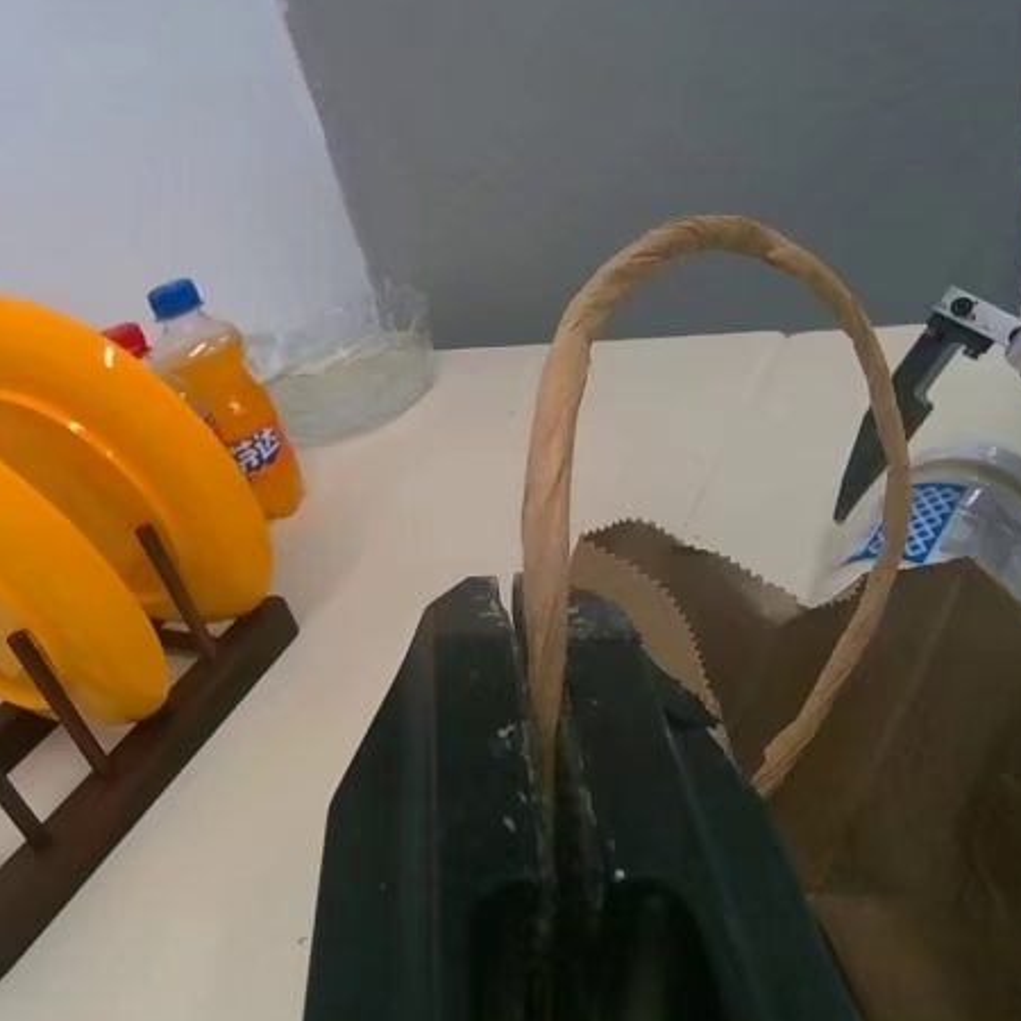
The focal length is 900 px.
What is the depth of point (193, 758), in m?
0.393
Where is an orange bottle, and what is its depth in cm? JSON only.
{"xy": [230, 398], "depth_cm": 51.3}
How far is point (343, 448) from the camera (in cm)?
62.7
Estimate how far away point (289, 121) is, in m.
0.743
